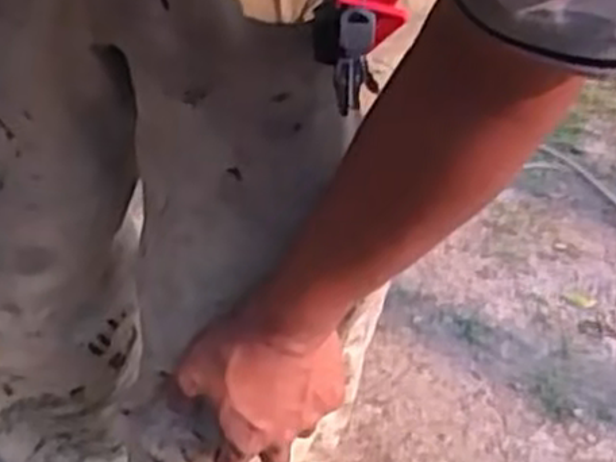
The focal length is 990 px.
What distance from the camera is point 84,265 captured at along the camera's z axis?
0.75m

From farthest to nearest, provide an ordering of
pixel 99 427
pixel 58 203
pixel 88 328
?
1. pixel 99 427
2. pixel 88 328
3. pixel 58 203

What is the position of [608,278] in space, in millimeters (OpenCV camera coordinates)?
(461, 73, 1541)

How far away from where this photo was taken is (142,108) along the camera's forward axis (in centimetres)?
58.5

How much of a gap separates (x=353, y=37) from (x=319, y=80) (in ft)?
0.14

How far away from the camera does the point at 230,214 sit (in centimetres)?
58.6

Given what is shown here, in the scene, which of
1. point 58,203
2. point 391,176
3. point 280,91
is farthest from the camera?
point 58,203

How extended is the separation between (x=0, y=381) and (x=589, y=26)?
0.64 meters

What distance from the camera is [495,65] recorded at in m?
0.42

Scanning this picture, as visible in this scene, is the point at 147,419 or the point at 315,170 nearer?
the point at 315,170

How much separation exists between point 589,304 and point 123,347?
842mm

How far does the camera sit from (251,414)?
0.63 m

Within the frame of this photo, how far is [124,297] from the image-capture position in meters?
0.86

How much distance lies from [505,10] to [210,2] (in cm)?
22.7

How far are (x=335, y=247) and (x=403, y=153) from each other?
0.07m

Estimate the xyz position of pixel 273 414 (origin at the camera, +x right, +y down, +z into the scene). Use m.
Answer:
(-0.022, 0.116, 0.632)

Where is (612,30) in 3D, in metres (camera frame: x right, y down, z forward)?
(0.102, -0.067, 0.333)

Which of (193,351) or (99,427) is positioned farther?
(99,427)

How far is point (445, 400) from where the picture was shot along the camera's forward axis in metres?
1.29

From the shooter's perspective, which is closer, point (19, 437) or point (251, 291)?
point (251, 291)

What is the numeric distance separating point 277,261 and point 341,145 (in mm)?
83

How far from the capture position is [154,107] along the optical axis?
57.1 cm

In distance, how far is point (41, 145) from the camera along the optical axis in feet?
2.12
